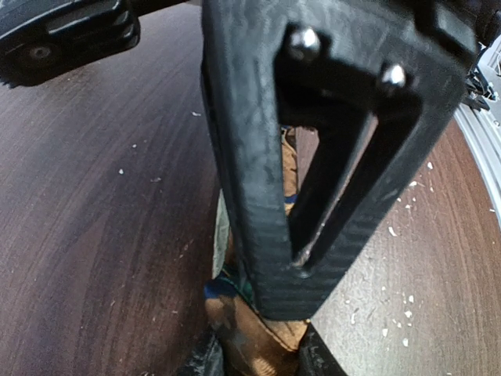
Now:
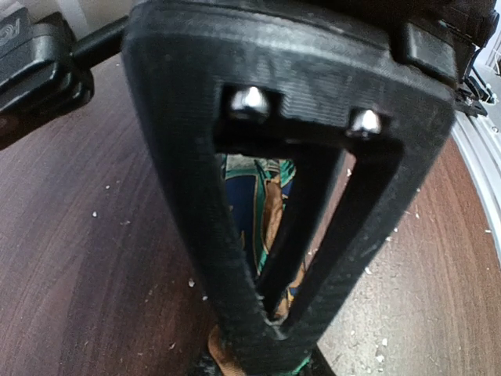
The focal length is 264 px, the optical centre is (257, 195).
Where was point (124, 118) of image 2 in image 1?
[147, 84]
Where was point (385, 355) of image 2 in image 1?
[412, 311]
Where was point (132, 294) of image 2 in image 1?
[166, 249]
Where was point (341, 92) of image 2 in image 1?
moved
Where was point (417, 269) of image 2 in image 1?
[434, 235]
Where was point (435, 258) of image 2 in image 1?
[449, 228]
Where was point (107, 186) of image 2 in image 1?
[134, 145]
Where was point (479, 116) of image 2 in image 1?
[482, 110]
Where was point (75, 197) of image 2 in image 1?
[98, 156]
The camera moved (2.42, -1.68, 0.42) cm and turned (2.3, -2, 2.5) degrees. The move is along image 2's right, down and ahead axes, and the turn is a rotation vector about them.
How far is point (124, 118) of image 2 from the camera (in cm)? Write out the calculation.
Same point in image 1: (147, 84)
Lens distortion: too large to triangulate
Estimated depth ~ 20.1 cm
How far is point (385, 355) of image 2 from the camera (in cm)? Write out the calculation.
Same point in image 1: (412, 311)
Lens distortion: too large to triangulate
Estimated depth ~ 10.1 cm
